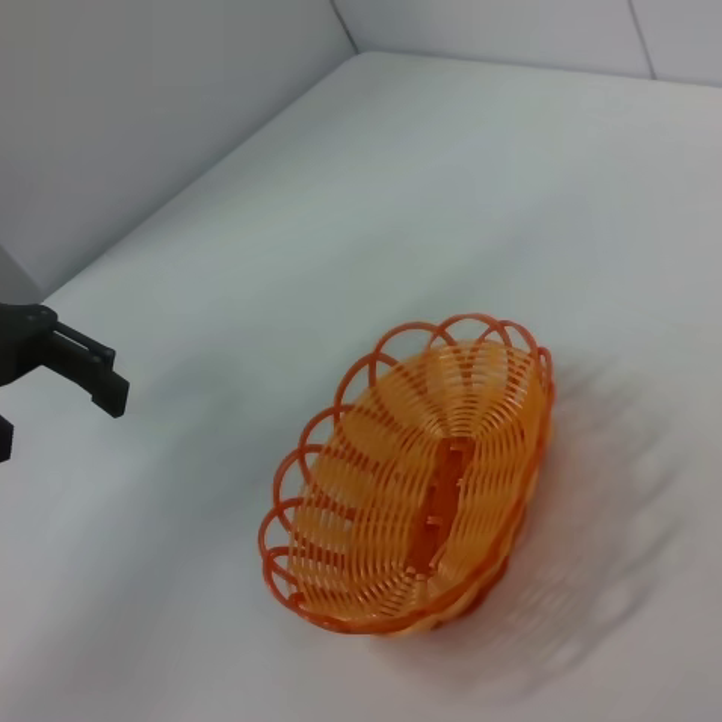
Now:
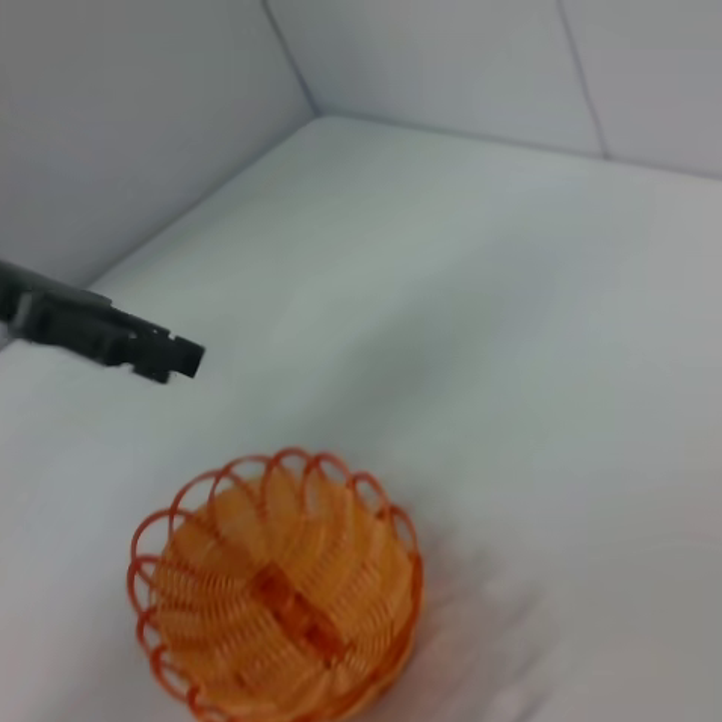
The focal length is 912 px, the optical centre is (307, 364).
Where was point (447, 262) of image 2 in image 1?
[494, 188]
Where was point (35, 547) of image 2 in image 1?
[96, 476]
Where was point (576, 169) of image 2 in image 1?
[624, 91]
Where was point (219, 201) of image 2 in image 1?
[262, 143]
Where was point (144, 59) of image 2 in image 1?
[184, 1]
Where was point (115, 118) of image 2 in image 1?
[157, 62]
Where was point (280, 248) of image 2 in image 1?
[324, 185]
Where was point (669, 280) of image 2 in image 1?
[720, 193]
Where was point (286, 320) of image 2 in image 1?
[332, 254]
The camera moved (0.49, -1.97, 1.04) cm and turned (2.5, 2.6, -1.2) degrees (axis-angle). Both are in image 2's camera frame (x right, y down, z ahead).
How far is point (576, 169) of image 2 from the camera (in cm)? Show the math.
Same point in image 1: (624, 91)
Lens distortion: small
With the camera's turn undone = (624, 91) rotated by (-2.5, -2.6, 1.2) degrees = (580, 144)
Shift in y = 144 - 169 = -25 px
Pixels from centre = 144 - 364 = -220 px
Depth = (focal length * move down - pixels from centre * move ahead) / shift = (912 * (-1.97) - (-220) * 1.04) / (-25) = (-1796.64 - (-228.8)) / (-25) = -1567.84 / (-25) = 62.7 cm
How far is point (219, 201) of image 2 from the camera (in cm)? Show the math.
Same point in image 1: (262, 143)
Lens distortion: small
With the camera's turn undone = (262, 143) rotated by (-2.5, -2.6, 1.2) degrees = (225, 183)
Shift in y = 183 - 201 = -18 px
Pixels from centre = 183 - 364 = -181 px
Depth = (focal length * move down - pixels from centre * move ahead) / shift = (912 * (-1.97) - (-181) * 1.04) / (-18) = (-1796.64 - (-188.24)) / (-18) = -1608.4 / (-18) = 89.4 cm
